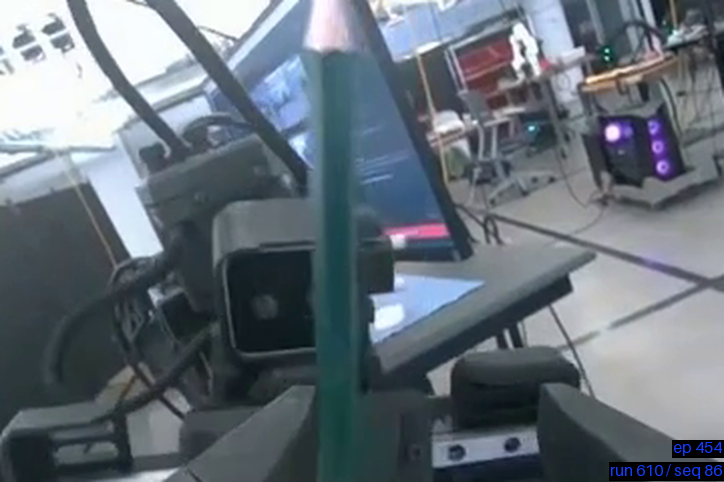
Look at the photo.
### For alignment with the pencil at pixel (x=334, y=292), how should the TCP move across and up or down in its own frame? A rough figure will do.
Left by 0.02 m and up by 0.02 m.

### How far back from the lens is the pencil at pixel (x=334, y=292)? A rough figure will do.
0.11 m.

